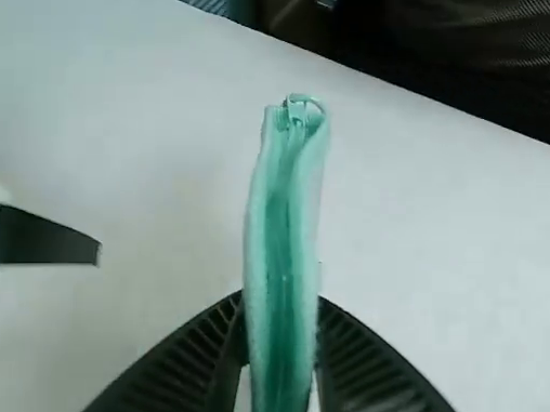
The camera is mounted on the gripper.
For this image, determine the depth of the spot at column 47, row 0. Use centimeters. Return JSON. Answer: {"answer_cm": 52}
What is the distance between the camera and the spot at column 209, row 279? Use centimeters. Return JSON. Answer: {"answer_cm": 37}
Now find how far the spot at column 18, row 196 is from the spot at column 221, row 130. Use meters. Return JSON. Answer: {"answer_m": 0.17}
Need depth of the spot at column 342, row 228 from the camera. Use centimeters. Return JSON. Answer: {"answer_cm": 39}
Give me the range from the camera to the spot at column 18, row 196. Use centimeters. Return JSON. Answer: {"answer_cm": 40}
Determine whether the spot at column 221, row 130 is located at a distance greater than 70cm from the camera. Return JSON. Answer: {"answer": false}
